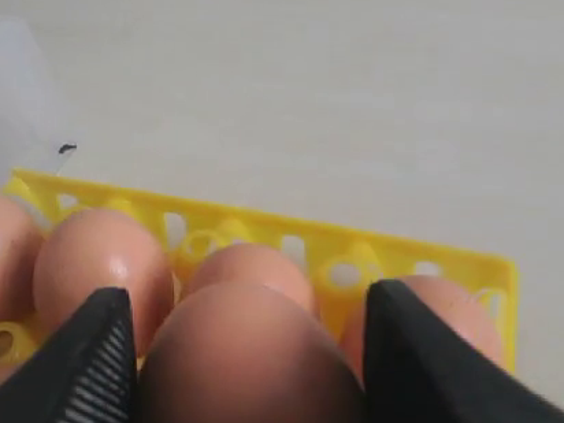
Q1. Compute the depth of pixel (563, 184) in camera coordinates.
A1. 28.6 cm

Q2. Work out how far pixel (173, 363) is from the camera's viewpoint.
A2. 11.0 cm

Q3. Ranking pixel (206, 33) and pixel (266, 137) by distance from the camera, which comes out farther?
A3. pixel (206, 33)

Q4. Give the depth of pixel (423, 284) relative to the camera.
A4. 18.0 cm

